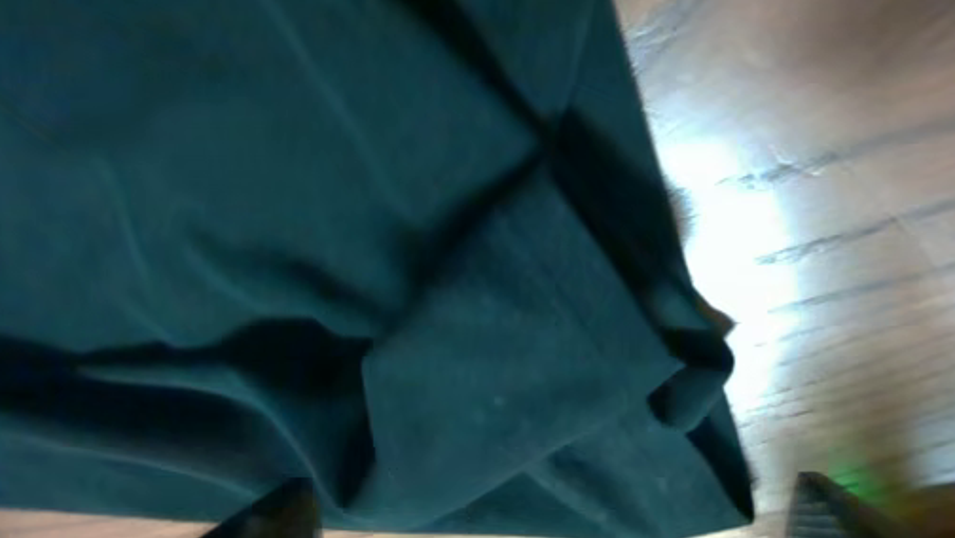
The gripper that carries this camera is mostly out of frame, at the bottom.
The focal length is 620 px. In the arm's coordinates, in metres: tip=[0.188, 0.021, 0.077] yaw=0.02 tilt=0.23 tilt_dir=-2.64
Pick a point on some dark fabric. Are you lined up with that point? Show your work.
Dark fabric: pixel (317, 268)
Spot straight below the gripper: (607, 307)
Error right in the image: about -0.094 m
Error up in the image: about -0.012 m (as if seen from straight overhead; perspective puts the point's pixel above the landing spot)
Image right, in the arm's axes = (cos(yaw), sin(yaw)) = (cos(0.02), sin(0.02)) = (1.000, 0.020)
Image up, in the arm's axes = (-sin(yaw), cos(yaw)) = (-0.020, 1.000)
Move = error right * image right + error up * image up = -0.094 * (1.000, 0.020) + (-0.012) * (-0.020, 1.000) = (-0.094, -0.014) m
Target = tip + move = (0.188, 0.021) + (-0.094, -0.014) = (0.094, 0.007) m
Length of the move = sqrt((-0.094)^2 + (-0.014)^2) = 0.095 m
Lined up (within 0.02 m)? 0.095 >= 0.02, so no
